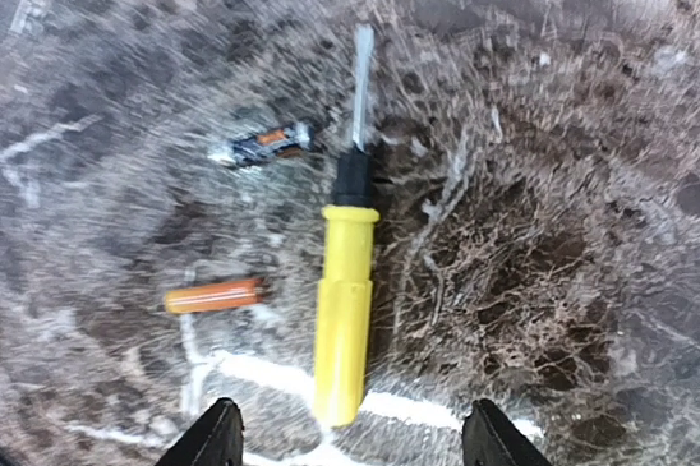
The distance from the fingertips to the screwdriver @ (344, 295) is 6 centimeters.
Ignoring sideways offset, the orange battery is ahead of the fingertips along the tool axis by 7 centimeters.
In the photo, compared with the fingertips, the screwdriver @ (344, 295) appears higher.
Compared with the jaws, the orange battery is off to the left.
